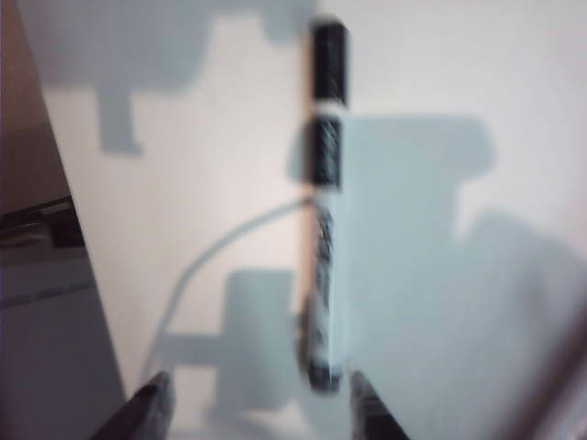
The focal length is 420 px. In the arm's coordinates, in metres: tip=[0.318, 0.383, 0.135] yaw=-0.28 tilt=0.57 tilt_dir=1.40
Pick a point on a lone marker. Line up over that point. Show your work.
Lone marker: at (323, 211)
Going straight down, the gripper lands at: (294, 306)
Gap right in the picture ≈ 0.012 m
Gap up in the picture ≈ 0.042 m
Picture right, in the arm's axes = (cos(yaw), sin(yaw)) = (cos(-0.28), sin(-0.28)) = (0.961, -0.276)
Picture up, in the arm's axes = (-sin(yaw), cos(yaw)) = (0.276, 0.961)
Move = gap right × picture right + gap up × picture up = 0.012 × (0.961, -0.276) + 0.042 × (0.276, 0.961) = (0.023, 0.037) m
Goal = tip + move = (0.318, 0.383) + (0.023, 0.037) = (0.341, 0.420) m
Length of the move = √(0.023² + 0.037²) = 0.044 m
Lined up already (within 0.02 m)? 0.044 ≥ 0.02, so no
